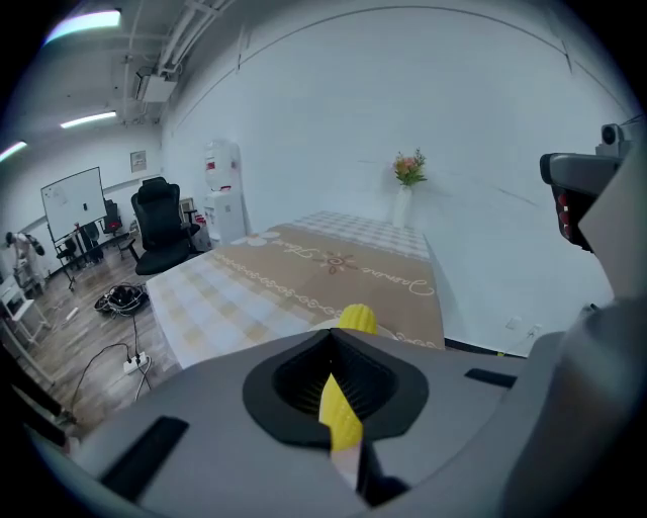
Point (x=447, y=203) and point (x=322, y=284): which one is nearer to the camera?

point (x=322, y=284)

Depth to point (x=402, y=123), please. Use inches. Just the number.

21.4

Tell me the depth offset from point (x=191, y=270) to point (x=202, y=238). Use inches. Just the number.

54.4

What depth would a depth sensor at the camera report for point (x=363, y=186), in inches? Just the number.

30.3

